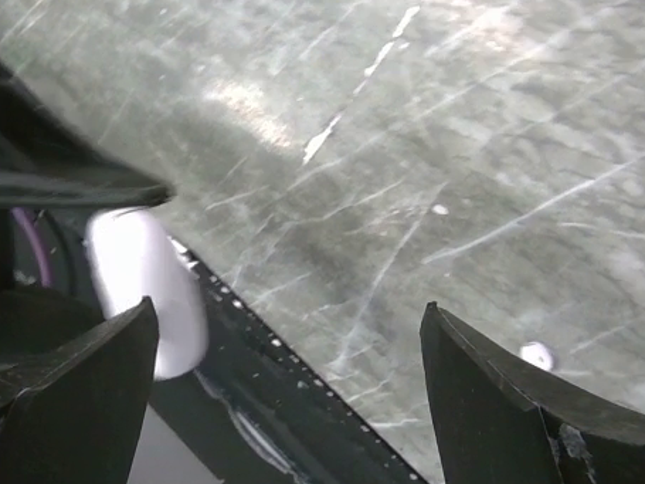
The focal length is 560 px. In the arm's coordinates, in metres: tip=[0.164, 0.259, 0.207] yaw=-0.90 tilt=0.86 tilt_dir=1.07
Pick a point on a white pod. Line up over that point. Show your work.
White pod: pixel (133, 259)
Going straight down, the gripper lands at: (440, 249)
Offset right in the image: about -0.038 m
Offset up in the image: about 0.016 m
Image right, in the arm's axes = (cos(yaw), sin(yaw)) = (cos(-0.90), sin(-0.90)) = (0.622, -0.783)
Image up, in the arm's axes = (-sin(yaw), cos(yaw)) = (0.783, 0.622)
Move = offset right * image right + offset up * image up = -0.038 * (0.622, -0.783) + 0.016 * (0.783, 0.622) = (-0.011, 0.040) m
Goal = tip + move = (0.164, 0.259) + (-0.011, 0.040) = (0.153, 0.299) m
Length of the move = sqrt((-0.011)^2 + 0.040^2) = 0.041 m
Already lined up (within 0.02 m)? 0.041 >= 0.02, so no
